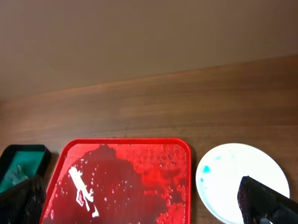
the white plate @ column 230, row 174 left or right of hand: right
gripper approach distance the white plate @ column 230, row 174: 0.296m
